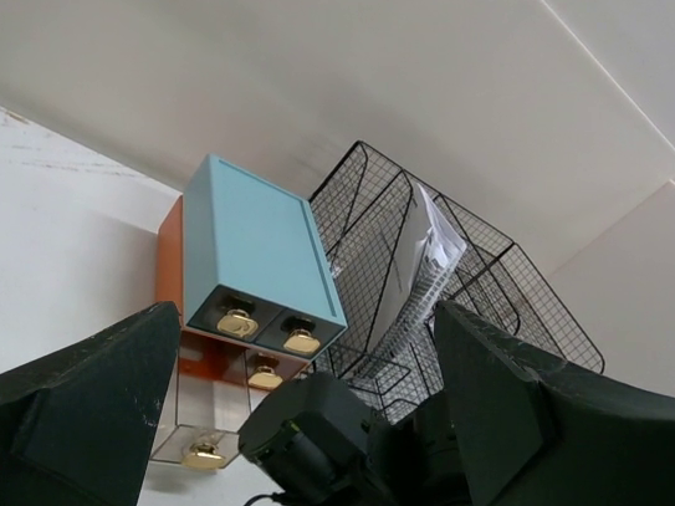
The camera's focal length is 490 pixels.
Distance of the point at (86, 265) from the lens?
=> 549 mm
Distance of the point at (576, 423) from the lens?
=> 67 mm
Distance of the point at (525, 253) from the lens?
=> 1039 mm
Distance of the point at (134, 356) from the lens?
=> 112 mm
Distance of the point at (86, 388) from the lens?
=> 90 mm
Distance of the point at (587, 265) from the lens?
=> 1048 mm
